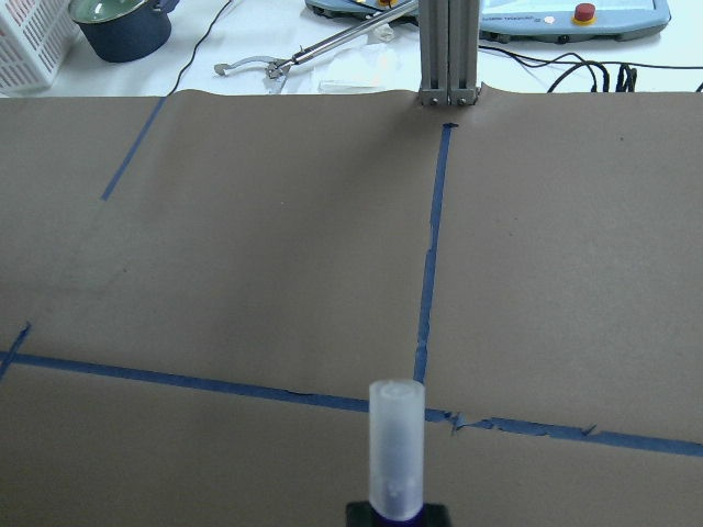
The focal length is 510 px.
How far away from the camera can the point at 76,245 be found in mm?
576

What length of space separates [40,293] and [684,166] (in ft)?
2.235

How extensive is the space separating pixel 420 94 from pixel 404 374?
0.344m

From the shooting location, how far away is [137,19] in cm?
93.6

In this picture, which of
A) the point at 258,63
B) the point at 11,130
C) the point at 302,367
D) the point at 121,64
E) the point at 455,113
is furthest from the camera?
the point at 121,64

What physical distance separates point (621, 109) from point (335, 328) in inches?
15.98

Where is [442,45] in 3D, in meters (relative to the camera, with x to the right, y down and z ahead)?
(0.096, -0.232, 0.545)

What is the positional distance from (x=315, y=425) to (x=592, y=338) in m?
0.240

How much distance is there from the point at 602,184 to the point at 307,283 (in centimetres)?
31.3

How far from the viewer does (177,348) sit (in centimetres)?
47.7

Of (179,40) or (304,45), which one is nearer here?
(304,45)

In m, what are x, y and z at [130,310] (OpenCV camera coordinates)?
(-0.224, 0.049, 0.511)

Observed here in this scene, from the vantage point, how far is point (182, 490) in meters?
0.401

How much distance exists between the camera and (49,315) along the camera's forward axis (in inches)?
20.59

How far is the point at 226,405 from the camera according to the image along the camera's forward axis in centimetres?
43.7

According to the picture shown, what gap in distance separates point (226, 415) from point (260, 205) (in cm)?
23.6

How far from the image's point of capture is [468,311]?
454mm

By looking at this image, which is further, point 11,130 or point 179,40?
point 179,40

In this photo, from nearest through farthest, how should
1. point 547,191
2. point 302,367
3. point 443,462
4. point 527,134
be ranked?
point 443,462
point 302,367
point 547,191
point 527,134

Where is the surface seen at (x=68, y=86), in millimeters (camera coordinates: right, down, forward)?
(-542, -335, 966)

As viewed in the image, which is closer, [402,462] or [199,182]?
[402,462]

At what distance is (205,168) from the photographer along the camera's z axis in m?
0.616

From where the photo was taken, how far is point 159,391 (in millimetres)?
455
